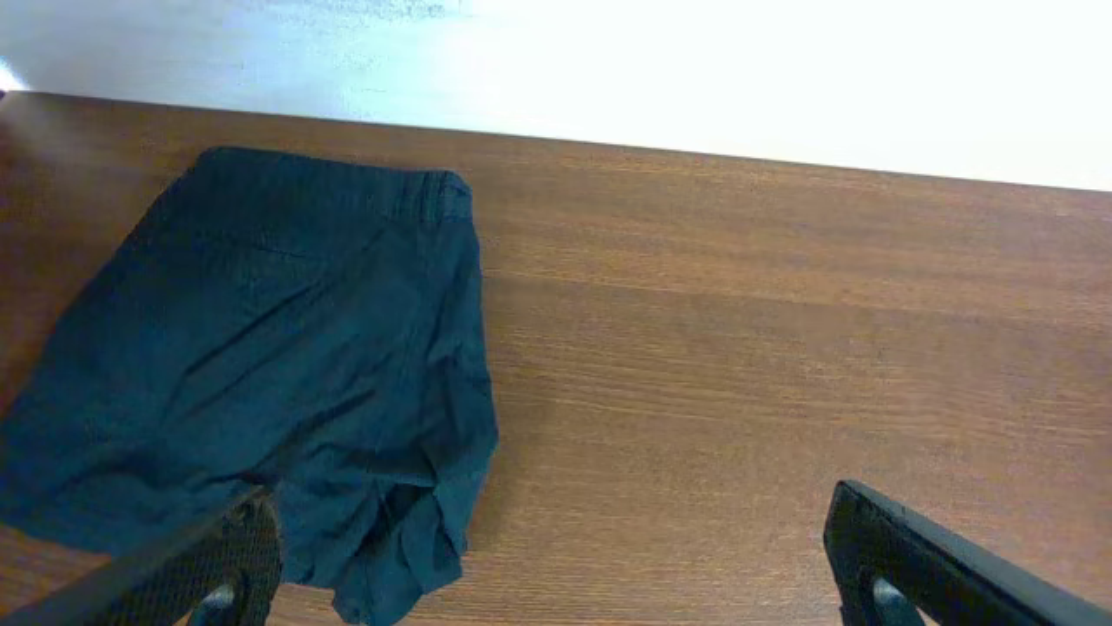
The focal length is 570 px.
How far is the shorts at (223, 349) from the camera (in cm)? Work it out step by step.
True size ≈ 30.6 cm
Edge pixels: (67, 308), (496, 422)
Apparent size = √((496 - 67)² + (422 - 308)²) = 444 px
Distance from the camera = focal length · true size / apparent size = 570 · 30.6 / 444 = 39.3 cm
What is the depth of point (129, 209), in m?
0.463
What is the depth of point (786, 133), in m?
0.501
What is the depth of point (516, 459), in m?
0.398
